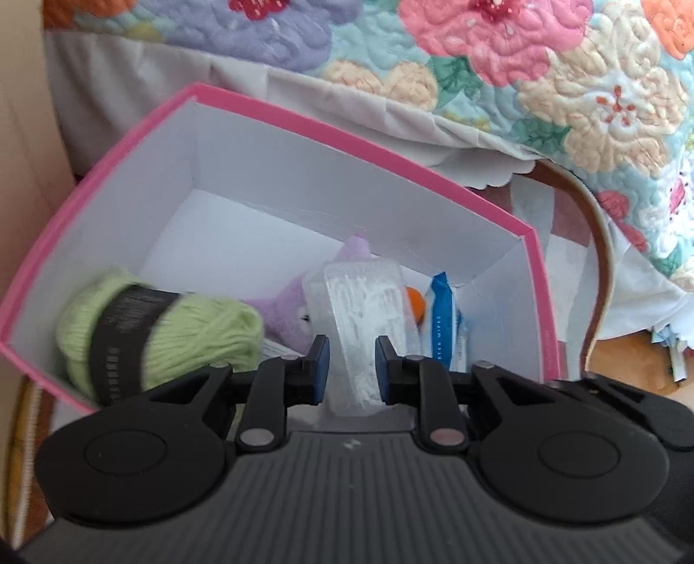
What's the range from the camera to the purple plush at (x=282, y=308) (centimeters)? It's roughly 20.9 centimeters from the lens.
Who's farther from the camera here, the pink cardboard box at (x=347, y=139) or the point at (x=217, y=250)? The point at (x=217, y=250), it's more distant.
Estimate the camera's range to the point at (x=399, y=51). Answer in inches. I'd estimate 9.0 inches.
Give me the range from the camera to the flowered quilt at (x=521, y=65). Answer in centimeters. Maybe 20.6 centimeters.
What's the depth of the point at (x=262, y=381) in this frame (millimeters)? It's about 84 millimeters away.
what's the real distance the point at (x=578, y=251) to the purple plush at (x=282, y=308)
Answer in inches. Roughly 13.8 inches in a straight line.
